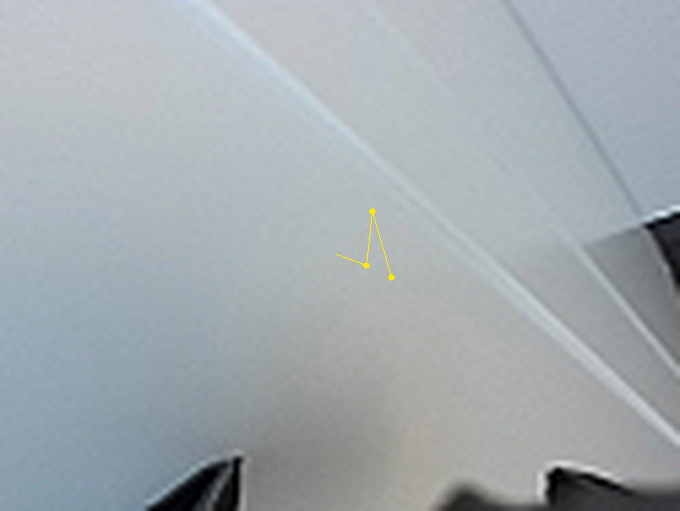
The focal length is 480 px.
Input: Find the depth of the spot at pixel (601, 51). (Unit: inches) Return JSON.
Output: {"value_in": 31.0}
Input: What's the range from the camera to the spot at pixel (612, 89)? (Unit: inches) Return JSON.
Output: {"value_in": 33.2}
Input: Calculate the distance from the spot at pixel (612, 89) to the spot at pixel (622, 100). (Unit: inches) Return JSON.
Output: {"value_in": 1.4}
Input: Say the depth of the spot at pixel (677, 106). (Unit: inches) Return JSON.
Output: {"value_in": 34.1}
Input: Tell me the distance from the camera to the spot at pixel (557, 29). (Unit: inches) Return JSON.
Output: {"value_in": 29.8}
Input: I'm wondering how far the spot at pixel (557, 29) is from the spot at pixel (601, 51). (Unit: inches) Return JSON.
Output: {"value_in": 3.5}
